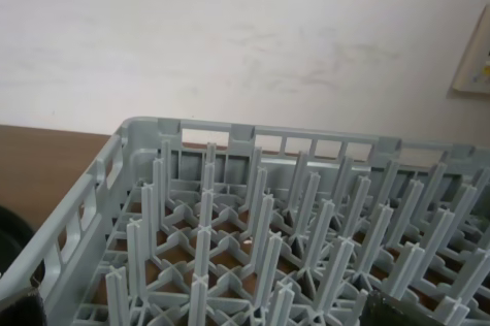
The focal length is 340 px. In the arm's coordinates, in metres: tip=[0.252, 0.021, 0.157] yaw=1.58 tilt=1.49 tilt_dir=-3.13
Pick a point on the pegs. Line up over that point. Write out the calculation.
Pegs: at (267, 259)
Going straight down, the gripper lands: below the picture
Gap right in the picture ≈ 0.057 m
Gap up in the picture ≈ 0.139 m
Picture right, in the arm's axes = (cos(yaw), sin(yaw)) = (cos(1.58), sin(1.58)) = (-0.009, 1.000)
Picture up, in the arm's axes = (-sin(yaw), cos(yaw)) = (-1.000, -0.009)
Move = gap right · picture right + gap up · picture up = 0.057 · (-0.009, 1.000) + 0.139 · (-1.000, -0.009) = (-0.140, 0.056) m
Goal = tip + move = (0.252, 0.021) + (-0.140, 0.056) = (0.112, 0.077) m
Distance to move = √((-0.140)² + 0.056²) = 0.151 m
Lined up already (within 0.02 m)? 0.151 ≥ 0.02, so no
